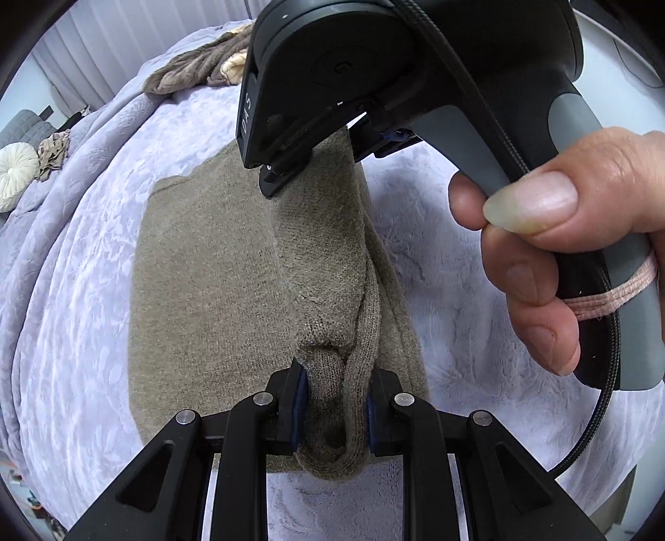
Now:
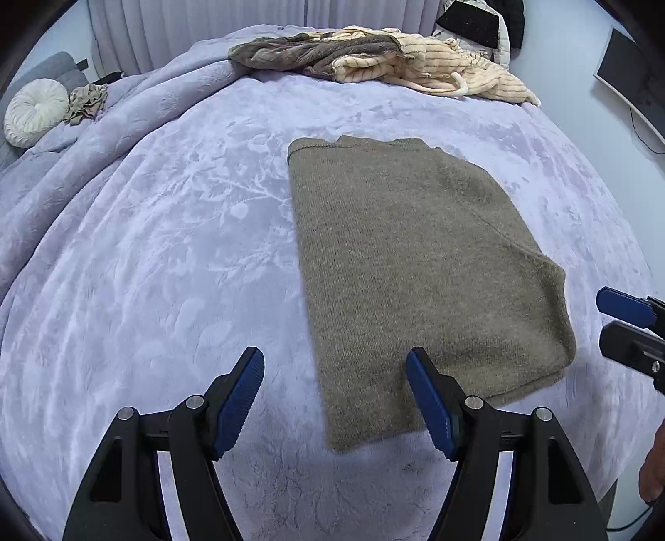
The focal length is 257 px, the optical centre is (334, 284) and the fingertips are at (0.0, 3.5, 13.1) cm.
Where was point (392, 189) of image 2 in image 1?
[189, 228]
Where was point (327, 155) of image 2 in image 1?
[165, 197]
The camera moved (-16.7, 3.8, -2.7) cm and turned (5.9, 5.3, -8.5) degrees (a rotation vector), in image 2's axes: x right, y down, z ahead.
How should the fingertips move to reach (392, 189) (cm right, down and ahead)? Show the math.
Match in image 1: (189, 228)
Lens distortion: too large to triangulate
Depth ≈ 19.7 cm
Right of the camera ≈ 4.8 cm
Down from the camera ≈ -7.7 cm
Offset = (right, down, depth) − fingertips = (4.8, -7.7, 19.7) − (0.0, 3.5, 13.1) = (4.8, -11.2, 6.6) cm
Between the fingers? no
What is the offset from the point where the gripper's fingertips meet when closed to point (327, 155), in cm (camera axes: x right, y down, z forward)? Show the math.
Match in image 1: (165, 197)
Lens distortion: too large to triangulate
Depth ≈ 23.2 cm
Right of the camera ≈ -0.7 cm
Down from the camera ≈ -12.8 cm
Offset = (right, down, depth) − fingertips = (-0.7, -12.8, 23.2) − (0.0, 3.5, 13.1) = (-0.7, -16.3, 10.1) cm
Between the fingers? no
